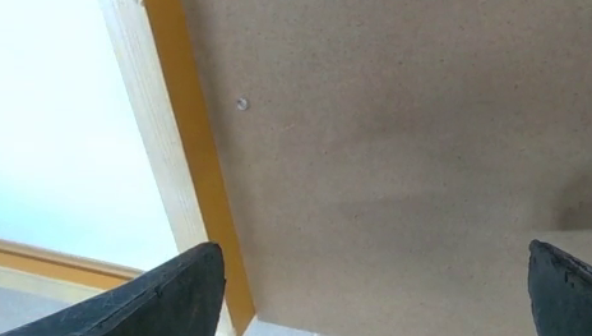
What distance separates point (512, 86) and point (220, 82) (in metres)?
0.087

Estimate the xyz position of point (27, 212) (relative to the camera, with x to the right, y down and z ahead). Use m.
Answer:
(-0.113, 0.019, 0.257)

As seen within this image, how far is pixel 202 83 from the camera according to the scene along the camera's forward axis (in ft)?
0.579

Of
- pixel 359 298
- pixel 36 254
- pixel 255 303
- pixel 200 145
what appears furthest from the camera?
pixel 36 254

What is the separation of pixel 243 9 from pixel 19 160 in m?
0.131

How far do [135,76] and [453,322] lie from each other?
0.131m

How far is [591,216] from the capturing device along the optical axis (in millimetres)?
144

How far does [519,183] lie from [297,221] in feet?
0.256

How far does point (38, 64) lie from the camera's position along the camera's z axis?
0.661 ft

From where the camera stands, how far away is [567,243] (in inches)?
6.01

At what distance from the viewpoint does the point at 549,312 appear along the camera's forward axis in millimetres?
123

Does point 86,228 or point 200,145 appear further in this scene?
point 86,228

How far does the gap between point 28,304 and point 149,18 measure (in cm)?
21.2

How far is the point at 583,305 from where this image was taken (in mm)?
101

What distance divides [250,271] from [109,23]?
104 mm

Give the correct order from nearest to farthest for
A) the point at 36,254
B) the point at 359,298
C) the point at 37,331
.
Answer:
the point at 37,331 < the point at 359,298 < the point at 36,254

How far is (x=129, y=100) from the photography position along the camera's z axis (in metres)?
0.193

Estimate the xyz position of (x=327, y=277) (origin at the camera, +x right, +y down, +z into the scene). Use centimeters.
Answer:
(1.2, 4.0, 20.4)

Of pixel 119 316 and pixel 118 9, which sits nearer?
pixel 119 316

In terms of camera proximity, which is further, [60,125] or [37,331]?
[60,125]

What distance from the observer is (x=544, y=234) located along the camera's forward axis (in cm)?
15.4

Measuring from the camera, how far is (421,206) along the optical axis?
0.168 m

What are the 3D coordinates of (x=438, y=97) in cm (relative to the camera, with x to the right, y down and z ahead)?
(3.8, -1.9, 14.5)
